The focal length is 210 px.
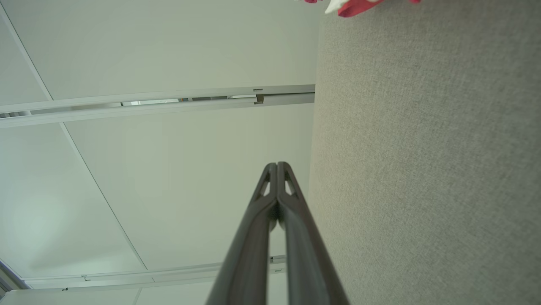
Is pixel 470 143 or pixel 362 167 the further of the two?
pixel 362 167

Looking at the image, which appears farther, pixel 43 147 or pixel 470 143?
pixel 43 147

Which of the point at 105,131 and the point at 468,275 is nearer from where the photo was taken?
the point at 468,275

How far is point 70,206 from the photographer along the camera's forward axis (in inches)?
39.68

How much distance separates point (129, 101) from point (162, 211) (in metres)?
0.57

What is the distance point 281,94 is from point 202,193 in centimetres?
60.8

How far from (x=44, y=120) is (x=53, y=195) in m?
0.42

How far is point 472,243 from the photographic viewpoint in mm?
132

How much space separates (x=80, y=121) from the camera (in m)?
0.81

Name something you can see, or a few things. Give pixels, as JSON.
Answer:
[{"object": "garment", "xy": [356, 5]}]

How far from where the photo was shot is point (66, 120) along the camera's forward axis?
78.9 centimetres

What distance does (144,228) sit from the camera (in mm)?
1112

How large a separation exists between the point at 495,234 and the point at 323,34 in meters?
0.36

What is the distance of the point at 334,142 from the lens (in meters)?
0.33

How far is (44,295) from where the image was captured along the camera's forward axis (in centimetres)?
125.3

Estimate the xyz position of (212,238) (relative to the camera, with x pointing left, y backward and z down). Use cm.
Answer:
(32.4, -118.0, 49.2)

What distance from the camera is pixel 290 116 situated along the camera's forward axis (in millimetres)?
854

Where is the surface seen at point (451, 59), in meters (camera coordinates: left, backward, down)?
(-0.121, -0.133, -0.061)
